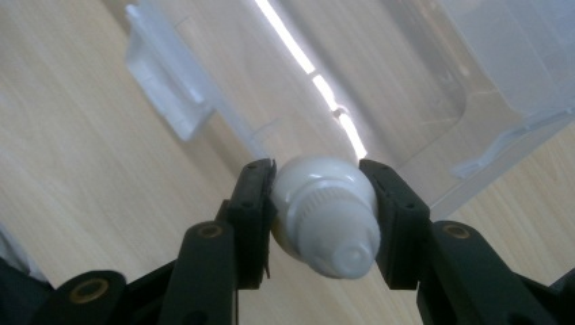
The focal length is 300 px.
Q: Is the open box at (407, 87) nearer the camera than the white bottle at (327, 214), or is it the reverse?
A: The white bottle
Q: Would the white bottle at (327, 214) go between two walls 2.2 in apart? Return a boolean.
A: True
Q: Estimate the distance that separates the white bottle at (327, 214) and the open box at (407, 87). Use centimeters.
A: 23.2 cm
